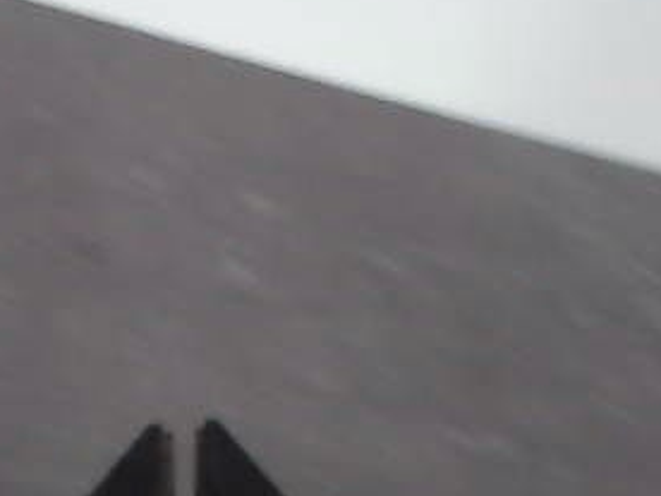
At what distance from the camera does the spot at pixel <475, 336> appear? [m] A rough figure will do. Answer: It's 0.59 m away.
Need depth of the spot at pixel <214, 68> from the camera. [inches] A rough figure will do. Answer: Looks like 29 in.
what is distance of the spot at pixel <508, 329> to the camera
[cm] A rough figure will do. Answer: 60 cm or so.
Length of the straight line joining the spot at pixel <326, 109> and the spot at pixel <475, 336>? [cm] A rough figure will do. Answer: Close to 23 cm.
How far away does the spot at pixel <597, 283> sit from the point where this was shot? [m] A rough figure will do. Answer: The camera is 0.69 m from the spot at pixel <597, 283>.
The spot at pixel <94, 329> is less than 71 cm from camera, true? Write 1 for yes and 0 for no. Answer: 1
